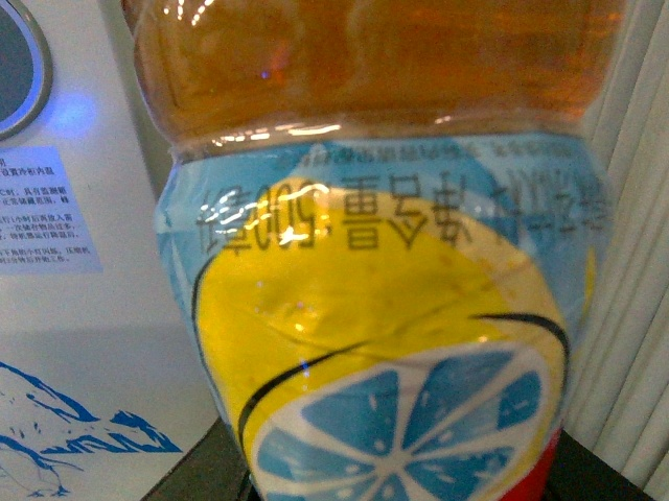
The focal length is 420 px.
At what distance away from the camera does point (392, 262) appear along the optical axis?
0.253 ft

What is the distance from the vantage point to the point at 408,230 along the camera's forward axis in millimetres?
84

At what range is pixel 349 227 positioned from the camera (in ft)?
0.27

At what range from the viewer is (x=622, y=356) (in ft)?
1.52

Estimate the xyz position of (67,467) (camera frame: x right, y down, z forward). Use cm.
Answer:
(-21.0, 16.6, 32.3)

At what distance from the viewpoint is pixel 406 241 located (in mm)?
81

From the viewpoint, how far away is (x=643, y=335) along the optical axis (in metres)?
0.43

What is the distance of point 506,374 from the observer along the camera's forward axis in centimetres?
6.8

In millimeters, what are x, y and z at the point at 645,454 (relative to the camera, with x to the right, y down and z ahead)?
(340, 219, 452)

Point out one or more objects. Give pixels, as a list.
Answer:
- drink [376,314]

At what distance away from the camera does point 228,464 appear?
0.220ft

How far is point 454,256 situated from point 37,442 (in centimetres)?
36.0
